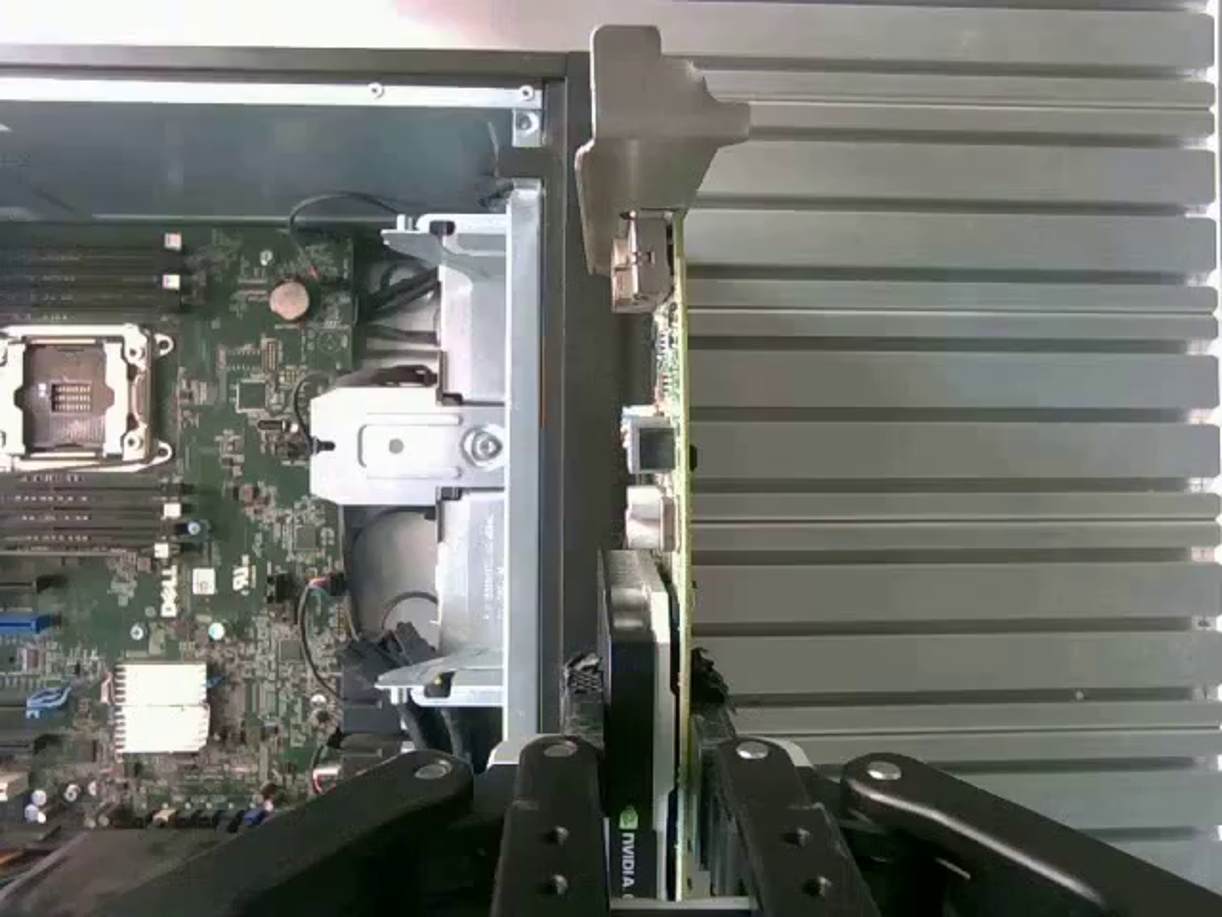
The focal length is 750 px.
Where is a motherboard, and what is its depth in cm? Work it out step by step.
Location: (167, 535)
Edge pixels: (177, 228), (177, 818)
Size in the image = 818 − 228 = 590 px
Physical size ≈ 28.1 cm
Depth = focal length × physical size ÷ size in the image = 750 × 28.1 ÷ 590 = 35.7 cm
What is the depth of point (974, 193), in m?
0.386
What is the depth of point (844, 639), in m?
0.386
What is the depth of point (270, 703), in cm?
35.6
